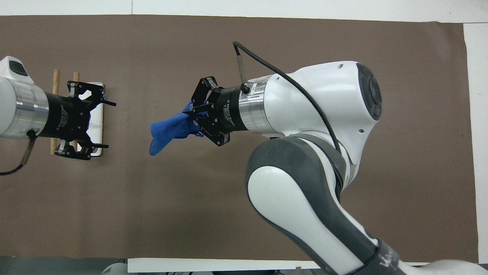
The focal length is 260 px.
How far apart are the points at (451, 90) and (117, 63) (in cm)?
112.6
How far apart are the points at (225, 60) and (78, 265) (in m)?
1.551
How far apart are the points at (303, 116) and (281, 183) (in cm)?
10.4
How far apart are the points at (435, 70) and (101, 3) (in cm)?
116.2
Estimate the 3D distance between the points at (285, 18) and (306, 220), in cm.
79.7
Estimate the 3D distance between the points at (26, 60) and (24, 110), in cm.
71.2
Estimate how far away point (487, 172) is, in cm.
84.3
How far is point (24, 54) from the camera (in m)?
0.881
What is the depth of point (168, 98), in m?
0.864
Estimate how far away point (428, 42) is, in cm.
88.1
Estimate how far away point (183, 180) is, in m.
0.842
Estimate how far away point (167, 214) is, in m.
0.832
